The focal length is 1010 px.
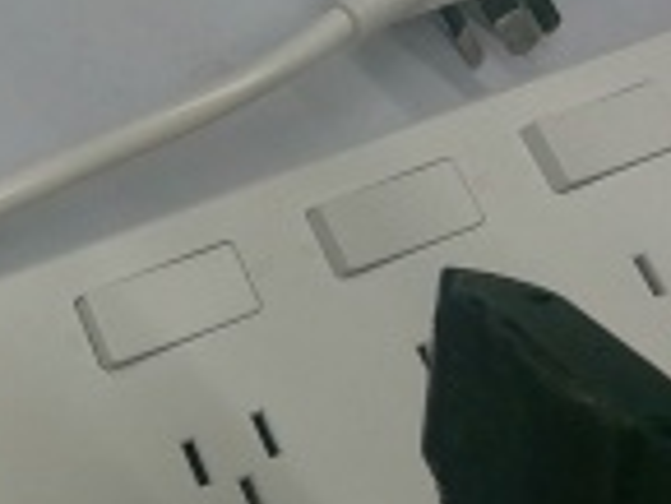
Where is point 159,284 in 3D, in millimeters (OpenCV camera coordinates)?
(-30, 6, 171)

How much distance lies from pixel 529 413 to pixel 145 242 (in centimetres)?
9.9

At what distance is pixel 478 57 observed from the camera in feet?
0.751

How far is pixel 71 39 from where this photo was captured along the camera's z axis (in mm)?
210

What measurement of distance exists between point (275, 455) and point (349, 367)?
0.065 ft

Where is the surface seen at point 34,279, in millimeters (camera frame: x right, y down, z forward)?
(-51, 5, 167)

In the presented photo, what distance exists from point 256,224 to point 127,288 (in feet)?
0.086

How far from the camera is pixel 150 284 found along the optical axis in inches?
6.72

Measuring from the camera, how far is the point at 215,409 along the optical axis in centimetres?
16.7

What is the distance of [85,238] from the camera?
7.76 inches

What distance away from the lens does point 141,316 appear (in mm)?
168

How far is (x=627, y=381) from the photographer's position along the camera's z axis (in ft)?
0.277

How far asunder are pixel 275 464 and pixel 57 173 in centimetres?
6.5

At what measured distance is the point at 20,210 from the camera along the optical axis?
0.592 feet

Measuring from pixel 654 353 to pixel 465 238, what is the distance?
3.7 centimetres

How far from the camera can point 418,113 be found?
0.732 ft

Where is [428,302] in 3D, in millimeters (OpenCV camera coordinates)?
(15, 9, 182)

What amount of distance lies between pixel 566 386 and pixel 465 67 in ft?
0.505
